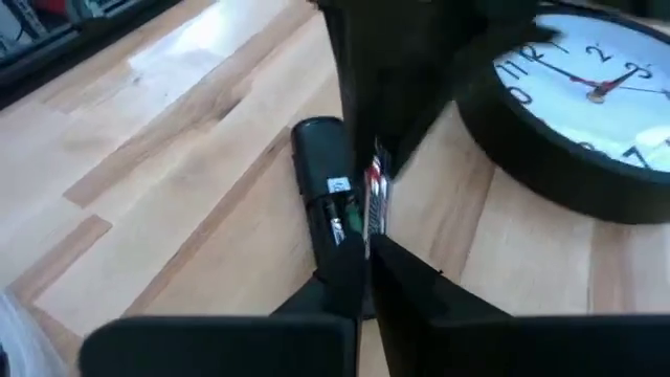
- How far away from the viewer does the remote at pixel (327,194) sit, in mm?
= 196
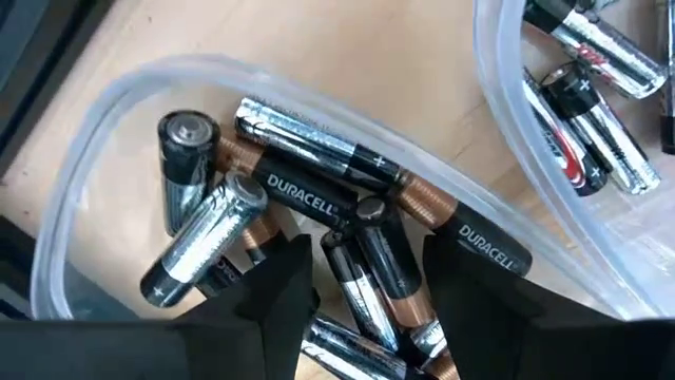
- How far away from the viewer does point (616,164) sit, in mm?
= 99
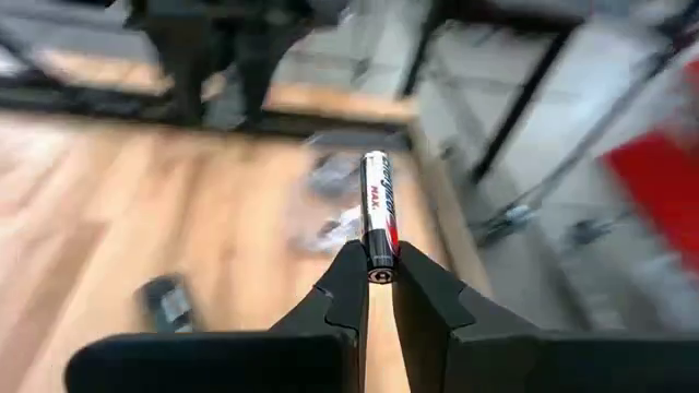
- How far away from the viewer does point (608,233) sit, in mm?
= 1714
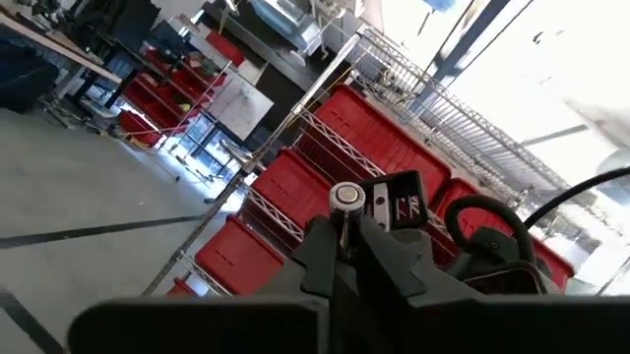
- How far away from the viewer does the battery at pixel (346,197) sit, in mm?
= 100
